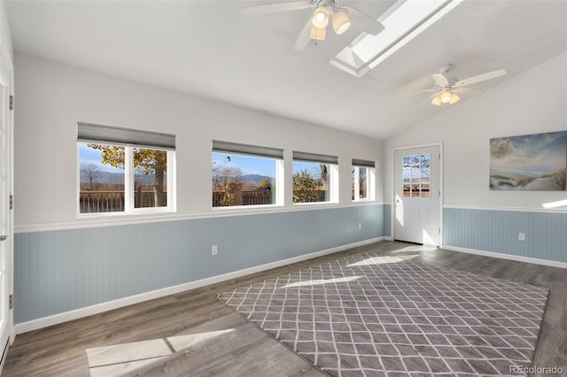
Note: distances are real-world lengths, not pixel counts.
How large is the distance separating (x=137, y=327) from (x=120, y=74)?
2382mm

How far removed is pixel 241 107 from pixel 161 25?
1.58 m

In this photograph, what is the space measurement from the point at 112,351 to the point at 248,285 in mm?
1550

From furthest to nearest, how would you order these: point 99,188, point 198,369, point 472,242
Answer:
point 472,242, point 99,188, point 198,369

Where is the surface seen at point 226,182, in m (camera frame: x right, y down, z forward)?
(-0.77, -0.08, 3.73)

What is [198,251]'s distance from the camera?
10.9ft

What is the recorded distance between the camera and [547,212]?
4191 millimetres

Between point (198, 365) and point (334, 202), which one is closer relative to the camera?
point (198, 365)

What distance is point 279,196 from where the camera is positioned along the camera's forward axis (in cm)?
429

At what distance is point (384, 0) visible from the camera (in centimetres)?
237

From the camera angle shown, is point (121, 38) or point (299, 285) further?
point (299, 285)

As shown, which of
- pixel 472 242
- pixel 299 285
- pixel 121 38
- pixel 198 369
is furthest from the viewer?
pixel 472 242

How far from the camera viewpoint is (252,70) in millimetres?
2949

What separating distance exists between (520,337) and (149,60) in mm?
3948

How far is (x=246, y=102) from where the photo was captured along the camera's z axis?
358cm

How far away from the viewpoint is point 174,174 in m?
3.14

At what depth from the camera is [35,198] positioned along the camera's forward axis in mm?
2365

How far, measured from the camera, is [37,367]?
1.87 meters

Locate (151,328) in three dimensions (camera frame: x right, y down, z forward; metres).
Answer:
(-1.13, 1.21, 2.37)

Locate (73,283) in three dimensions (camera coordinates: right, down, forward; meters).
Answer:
(-1.91, 0.87, 2.51)

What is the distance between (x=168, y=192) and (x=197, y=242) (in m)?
0.68

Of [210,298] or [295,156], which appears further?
[295,156]

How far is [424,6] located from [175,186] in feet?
10.5
